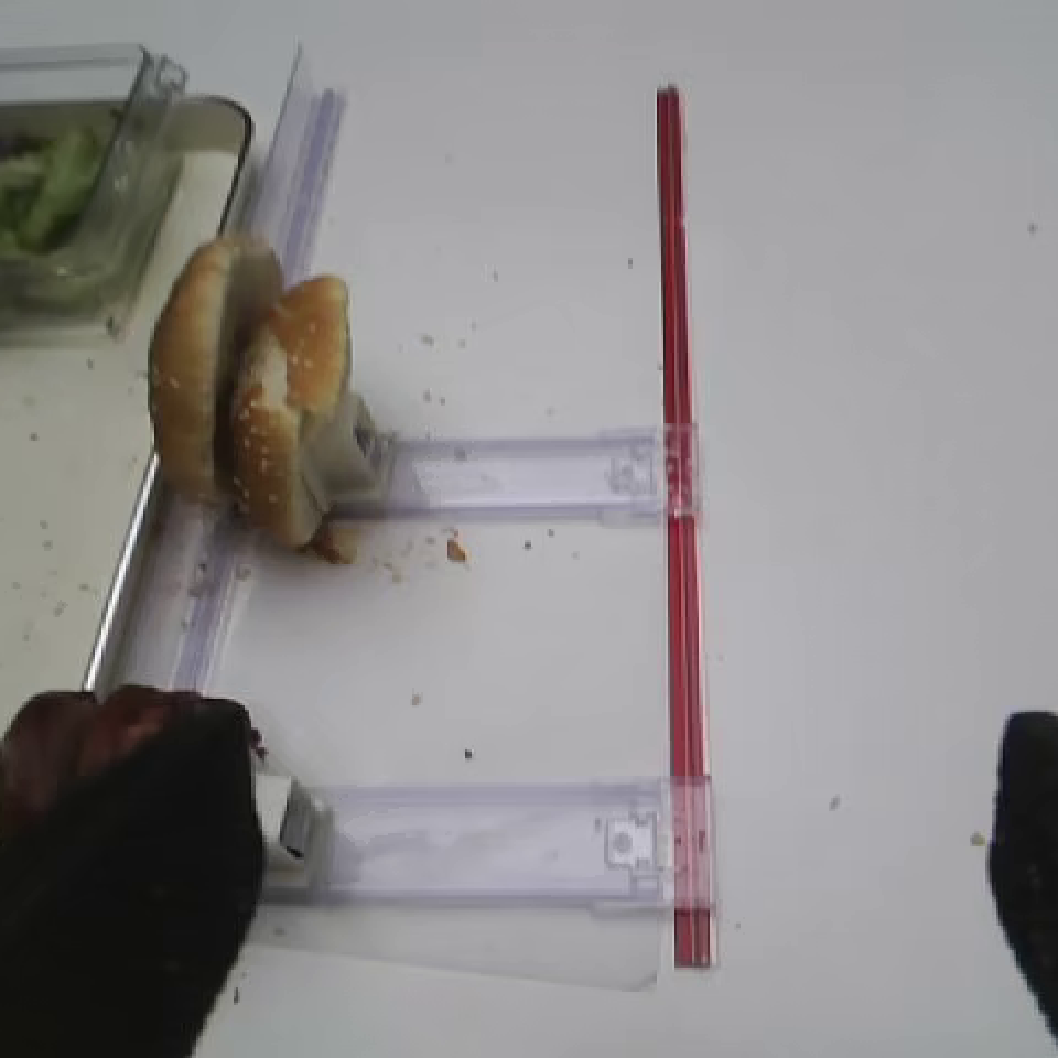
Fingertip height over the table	8.3 in.
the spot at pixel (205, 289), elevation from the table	4.0 in.
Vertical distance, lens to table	12.9 in.
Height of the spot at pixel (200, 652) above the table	0.0 in.
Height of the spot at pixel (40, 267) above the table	1.1 in.
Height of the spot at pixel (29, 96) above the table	1.1 in.
